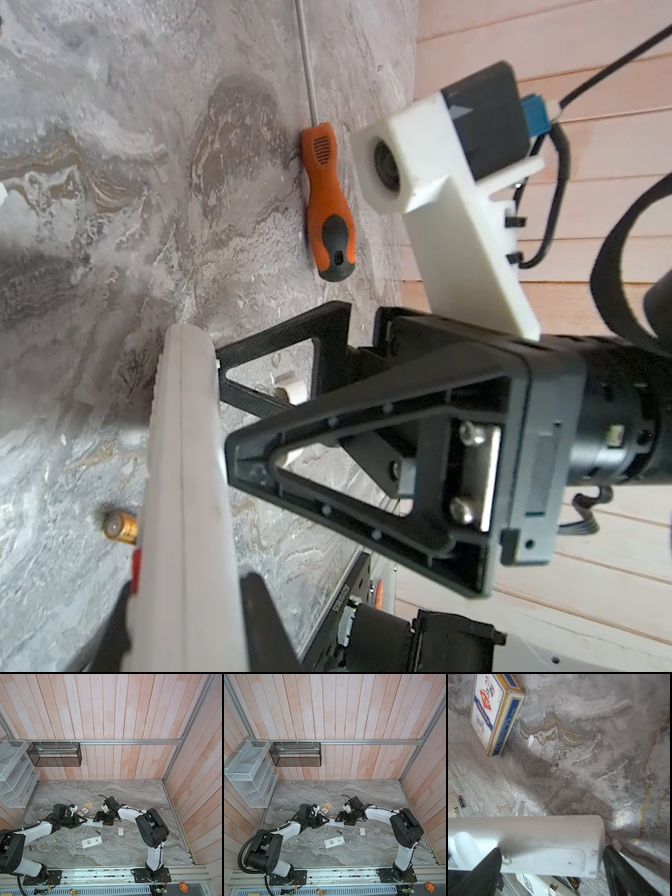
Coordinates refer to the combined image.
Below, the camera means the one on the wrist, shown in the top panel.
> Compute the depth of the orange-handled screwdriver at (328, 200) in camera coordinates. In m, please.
0.336 metres or so.
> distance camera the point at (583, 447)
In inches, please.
7.7 inches, roughly.
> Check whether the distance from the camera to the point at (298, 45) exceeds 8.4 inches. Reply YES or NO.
YES.
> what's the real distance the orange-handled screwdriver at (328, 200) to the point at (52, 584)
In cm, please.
About 27.0 centimetres apart.
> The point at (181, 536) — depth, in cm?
Roughly 7.7 centimetres.
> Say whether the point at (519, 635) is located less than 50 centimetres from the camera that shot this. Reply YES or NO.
NO.
